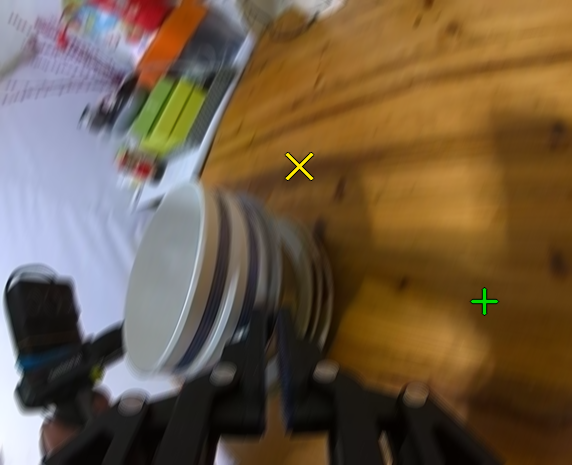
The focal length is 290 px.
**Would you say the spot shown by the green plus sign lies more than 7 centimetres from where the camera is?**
yes

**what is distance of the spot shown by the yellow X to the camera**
28.7 centimetres.

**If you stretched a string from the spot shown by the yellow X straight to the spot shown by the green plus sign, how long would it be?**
Straight line: 21.3 centimetres.

